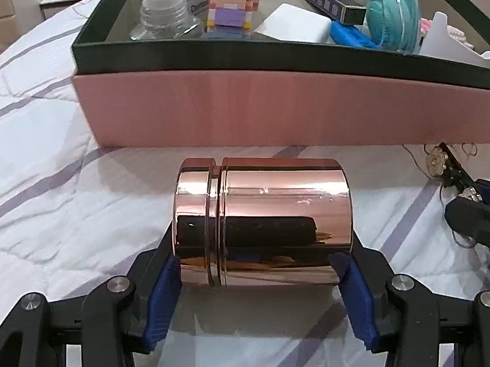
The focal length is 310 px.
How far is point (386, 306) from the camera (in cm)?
7.2
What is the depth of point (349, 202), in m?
0.092
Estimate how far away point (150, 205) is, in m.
0.128
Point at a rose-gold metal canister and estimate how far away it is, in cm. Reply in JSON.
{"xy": [251, 221], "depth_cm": 9.0}
